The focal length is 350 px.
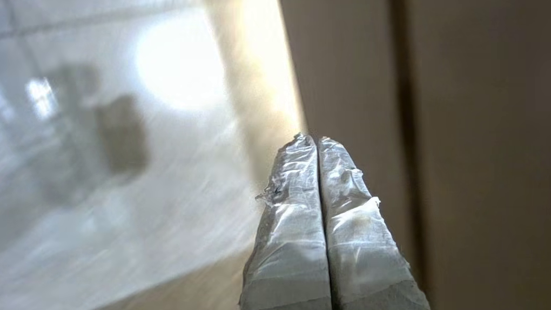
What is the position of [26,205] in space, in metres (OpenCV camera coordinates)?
(-0.477, 0.097, 0.670)

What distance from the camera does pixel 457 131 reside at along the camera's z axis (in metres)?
0.283

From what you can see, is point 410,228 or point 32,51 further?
point 32,51

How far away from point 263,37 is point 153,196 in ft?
1.381

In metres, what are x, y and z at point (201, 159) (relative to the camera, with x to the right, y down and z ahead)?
(-0.164, 0.009, 0.777)

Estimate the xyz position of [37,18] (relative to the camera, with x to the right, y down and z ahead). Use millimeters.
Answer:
(-413, -237, 620)

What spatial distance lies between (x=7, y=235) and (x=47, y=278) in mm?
118

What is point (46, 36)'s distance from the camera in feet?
2.065

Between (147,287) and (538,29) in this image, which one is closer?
(538,29)

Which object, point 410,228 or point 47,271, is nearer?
point 410,228

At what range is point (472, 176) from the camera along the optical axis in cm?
28.1

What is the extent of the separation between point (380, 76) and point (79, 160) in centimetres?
60.0

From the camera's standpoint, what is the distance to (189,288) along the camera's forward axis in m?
0.752

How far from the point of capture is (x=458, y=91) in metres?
0.270

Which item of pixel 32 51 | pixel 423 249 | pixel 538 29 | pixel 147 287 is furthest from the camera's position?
pixel 147 287

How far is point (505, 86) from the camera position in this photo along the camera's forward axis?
233 mm

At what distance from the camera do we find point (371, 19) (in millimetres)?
340

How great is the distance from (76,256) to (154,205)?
18.5 cm

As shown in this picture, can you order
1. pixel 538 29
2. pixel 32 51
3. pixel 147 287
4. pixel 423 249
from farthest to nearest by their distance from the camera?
pixel 147 287, pixel 32 51, pixel 423 249, pixel 538 29

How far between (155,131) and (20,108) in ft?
0.765

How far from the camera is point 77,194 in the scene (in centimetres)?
70.0

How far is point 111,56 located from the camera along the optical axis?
67.3 cm

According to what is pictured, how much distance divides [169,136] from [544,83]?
2.165 feet
